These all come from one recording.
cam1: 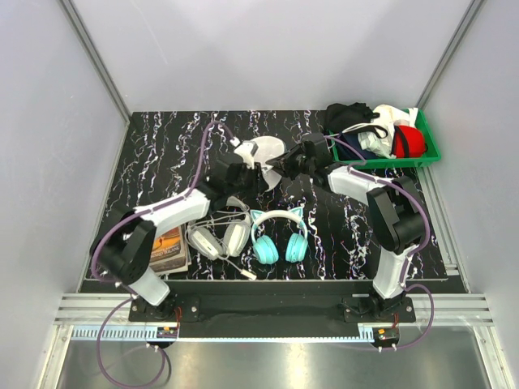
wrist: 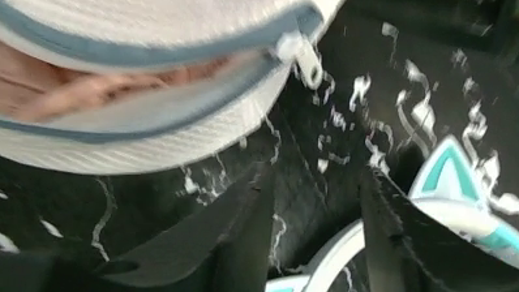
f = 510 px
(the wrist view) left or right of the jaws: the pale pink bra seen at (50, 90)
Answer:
Left
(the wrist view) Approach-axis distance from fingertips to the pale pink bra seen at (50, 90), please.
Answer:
Roughly 1.2 inches
